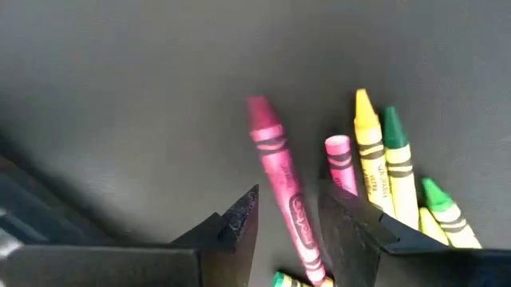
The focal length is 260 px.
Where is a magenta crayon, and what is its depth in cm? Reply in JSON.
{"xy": [267, 131], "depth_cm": 9.9}
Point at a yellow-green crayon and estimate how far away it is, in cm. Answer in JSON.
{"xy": [368, 128], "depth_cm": 9.0}
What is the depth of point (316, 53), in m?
0.090
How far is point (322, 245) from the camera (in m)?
0.123
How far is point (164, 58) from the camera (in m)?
0.098
